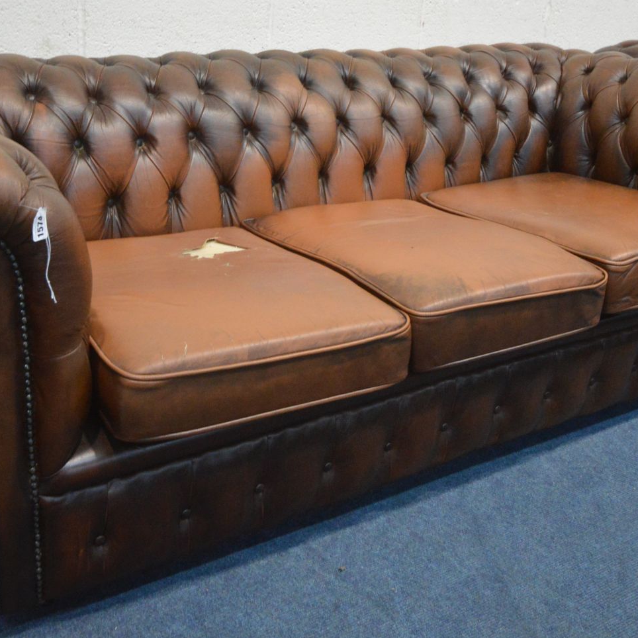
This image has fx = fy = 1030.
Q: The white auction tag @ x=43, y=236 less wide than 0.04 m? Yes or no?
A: Yes.
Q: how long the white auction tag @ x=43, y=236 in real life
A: About 0.1 m.
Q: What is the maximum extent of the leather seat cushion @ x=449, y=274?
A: About 0.6 m.
